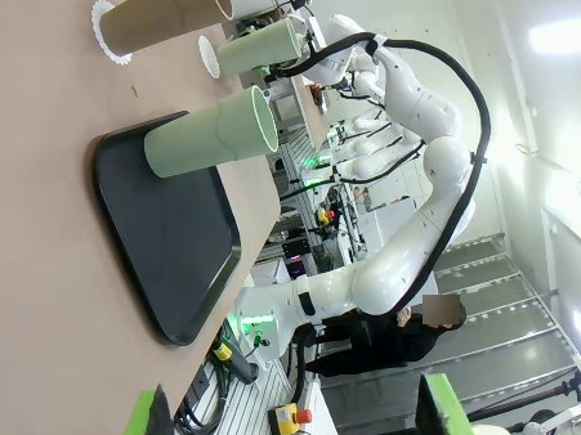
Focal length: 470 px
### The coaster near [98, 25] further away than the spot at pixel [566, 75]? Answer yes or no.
no

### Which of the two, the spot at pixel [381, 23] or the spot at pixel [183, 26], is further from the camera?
spot at pixel [381, 23]

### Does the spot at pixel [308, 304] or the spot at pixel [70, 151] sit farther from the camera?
spot at pixel [308, 304]

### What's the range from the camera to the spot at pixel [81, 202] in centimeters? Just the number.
43.2

